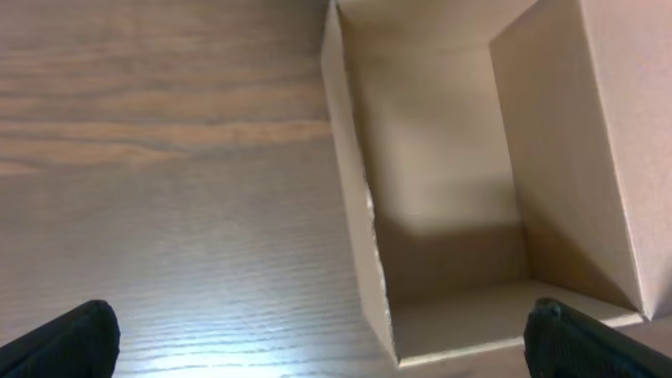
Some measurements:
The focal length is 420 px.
### i need the depth for the surface at (489, 251)
Tell me briefly.
Estimated at 32.3 centimeters.

### i need the depth for the surface at (533, 376)
Tell me briefly.
Estimated at 9.3 centimeters.

### i need the depth for the surface at (332, 251)
Tell me briefly.
Estimated at 31.2 centimeters.

### i need the depth for the surface at (187, 13)
Tell me briefly.
Estimated at 30.8 centimeters.

